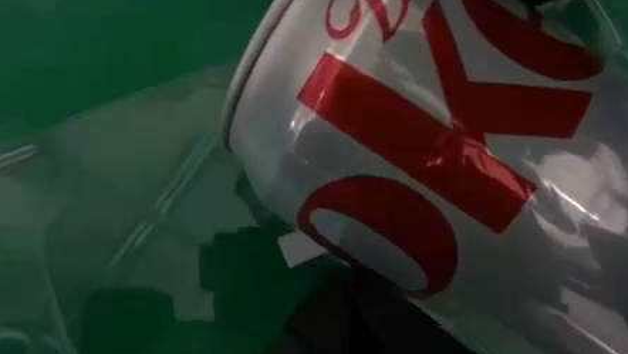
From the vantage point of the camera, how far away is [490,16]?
0.293ft

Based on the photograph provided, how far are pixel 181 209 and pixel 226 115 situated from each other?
0.056 metres

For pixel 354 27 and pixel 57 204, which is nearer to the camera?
pixel 354 27

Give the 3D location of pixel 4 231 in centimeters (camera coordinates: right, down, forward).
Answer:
(-9.4, 1.6, 13.4)

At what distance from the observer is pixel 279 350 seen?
65mm

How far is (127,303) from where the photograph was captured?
138mm

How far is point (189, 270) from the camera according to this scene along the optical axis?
5.60 inches

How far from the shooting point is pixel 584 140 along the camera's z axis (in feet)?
0.277

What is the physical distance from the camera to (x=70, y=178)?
14.0 centimetres

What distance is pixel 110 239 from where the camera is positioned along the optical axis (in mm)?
139

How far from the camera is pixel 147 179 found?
0.471ft

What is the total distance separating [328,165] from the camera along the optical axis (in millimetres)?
91

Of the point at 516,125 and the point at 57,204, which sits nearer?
the point at 516,125

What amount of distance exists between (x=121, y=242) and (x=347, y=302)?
0.086 meters

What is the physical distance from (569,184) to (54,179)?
0.451 ft

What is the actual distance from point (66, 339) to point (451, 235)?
0.117m

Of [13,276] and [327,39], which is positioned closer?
[327,39]

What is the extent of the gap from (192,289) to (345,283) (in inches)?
2.64

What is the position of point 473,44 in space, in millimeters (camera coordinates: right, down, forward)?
(29, -24, 87)

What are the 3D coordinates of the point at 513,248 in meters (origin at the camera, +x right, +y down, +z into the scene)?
(0.037, 0.013, 0.087)
